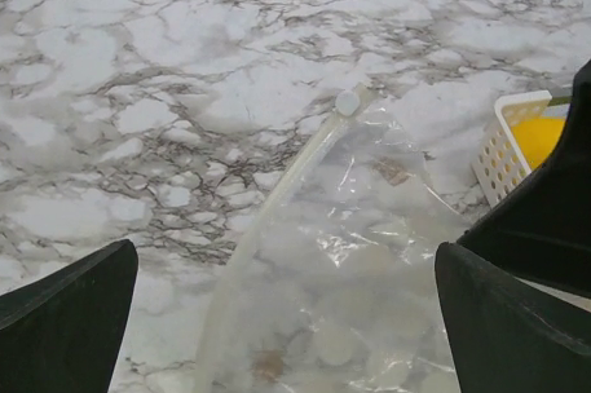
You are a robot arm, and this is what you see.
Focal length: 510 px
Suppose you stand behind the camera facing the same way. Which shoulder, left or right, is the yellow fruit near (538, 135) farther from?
left
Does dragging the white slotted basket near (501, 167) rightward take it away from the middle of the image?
yes
